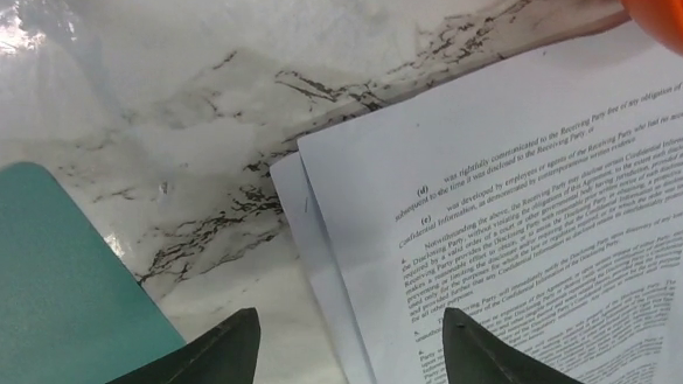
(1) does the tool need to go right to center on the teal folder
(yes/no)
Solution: no
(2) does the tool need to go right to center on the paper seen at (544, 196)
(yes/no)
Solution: yes
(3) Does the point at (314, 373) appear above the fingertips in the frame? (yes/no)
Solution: no
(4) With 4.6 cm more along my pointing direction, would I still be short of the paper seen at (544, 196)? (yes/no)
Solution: yes
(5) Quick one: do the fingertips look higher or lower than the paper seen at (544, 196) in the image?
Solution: lower
